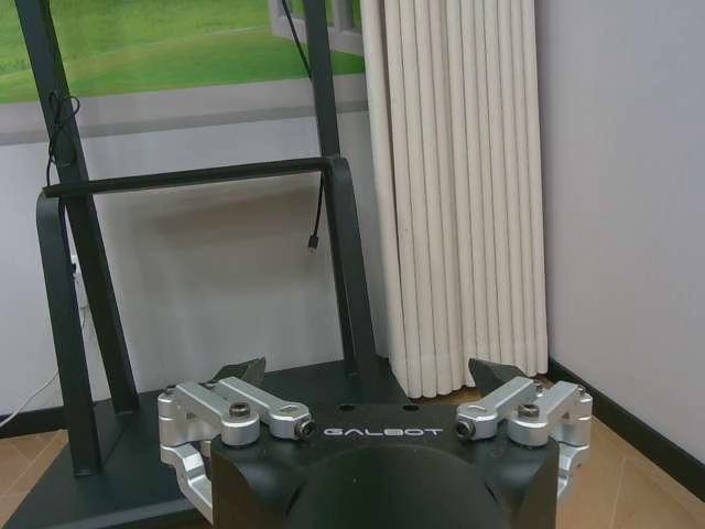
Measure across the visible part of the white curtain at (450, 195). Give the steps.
Physical size ≈ 37.0 cm
Edge pixels: (377, 199), (540, 191)
Size in pixels = sqrt((540 - 377)^2 + (199 - 191)^2) = 163 px
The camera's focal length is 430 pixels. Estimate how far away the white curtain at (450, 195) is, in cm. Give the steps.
Depth = focal length * physical size / size in pixels = 430 * 37.0 / 163 = 97.6 cm
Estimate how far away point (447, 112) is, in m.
0.910
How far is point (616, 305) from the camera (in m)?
0.832
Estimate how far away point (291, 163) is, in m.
0.745
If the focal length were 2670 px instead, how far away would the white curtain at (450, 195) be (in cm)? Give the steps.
Depth = focal length * physical size / size in pixels = 2670 * 37.0 / 163 = 606.1 cm
